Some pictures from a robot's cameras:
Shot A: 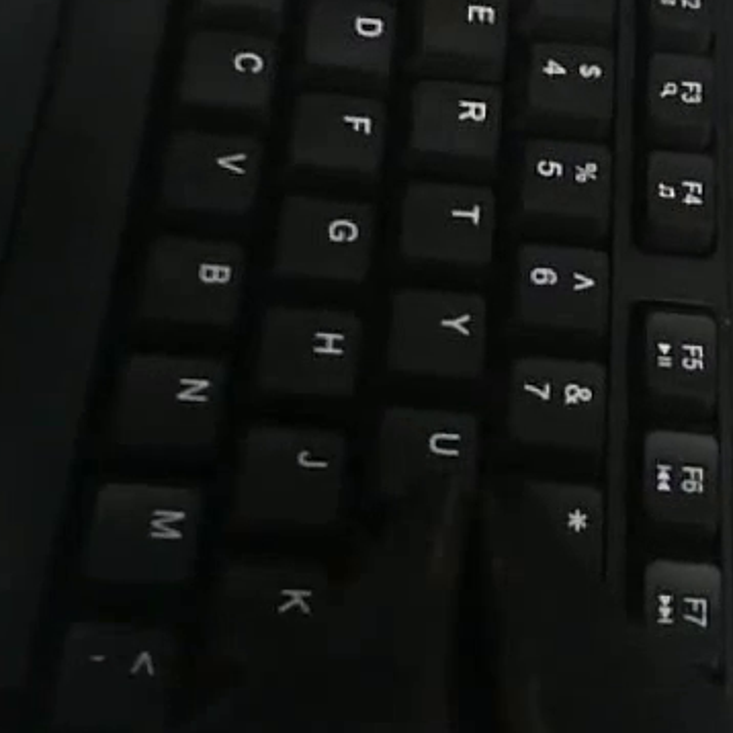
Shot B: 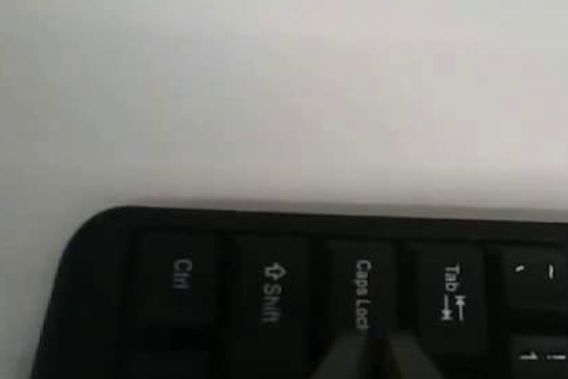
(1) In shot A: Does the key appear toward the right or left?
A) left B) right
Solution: A
